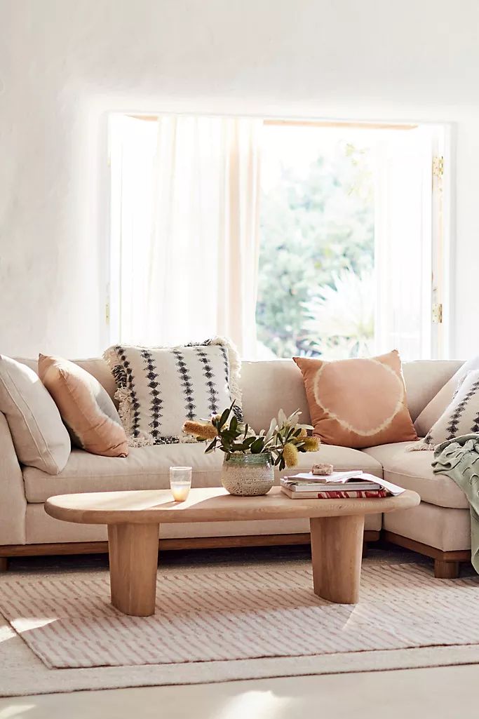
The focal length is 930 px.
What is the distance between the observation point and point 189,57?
4.74 meters

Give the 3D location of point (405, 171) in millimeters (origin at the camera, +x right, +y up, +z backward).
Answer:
(1066, 1211, -5996)

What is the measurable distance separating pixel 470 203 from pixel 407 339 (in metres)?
0.94

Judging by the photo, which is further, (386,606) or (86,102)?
(86,102)

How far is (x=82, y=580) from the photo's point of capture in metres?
3.50

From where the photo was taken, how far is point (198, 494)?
3145mm

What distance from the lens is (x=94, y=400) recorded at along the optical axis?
3916mm

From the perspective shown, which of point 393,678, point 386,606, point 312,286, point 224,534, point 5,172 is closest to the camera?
point 393,678

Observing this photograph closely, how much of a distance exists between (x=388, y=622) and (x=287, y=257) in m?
8.68

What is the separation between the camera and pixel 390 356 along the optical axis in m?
4.66

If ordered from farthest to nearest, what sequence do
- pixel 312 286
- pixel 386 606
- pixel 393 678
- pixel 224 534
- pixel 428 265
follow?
pixel 312 286
pixel 428 265
pixel 224 534
pixel 386 606
pixel 393 678

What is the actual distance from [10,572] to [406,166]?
12.1 feet

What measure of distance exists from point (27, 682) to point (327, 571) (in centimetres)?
117

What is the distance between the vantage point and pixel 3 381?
361 centimetres

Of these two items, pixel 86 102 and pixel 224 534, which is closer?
pixel 224 534

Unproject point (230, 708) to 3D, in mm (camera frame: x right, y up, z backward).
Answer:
(-22, -832, -2219)

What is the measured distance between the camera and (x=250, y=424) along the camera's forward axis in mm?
4484

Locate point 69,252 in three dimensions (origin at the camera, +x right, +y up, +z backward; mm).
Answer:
(-869, 546, -4766)

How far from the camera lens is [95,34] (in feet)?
15.3

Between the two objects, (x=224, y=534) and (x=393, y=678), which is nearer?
(x=393, y=678)

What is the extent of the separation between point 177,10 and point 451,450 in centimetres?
261

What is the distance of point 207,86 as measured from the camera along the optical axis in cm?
480

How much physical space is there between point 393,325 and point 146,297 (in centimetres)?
160
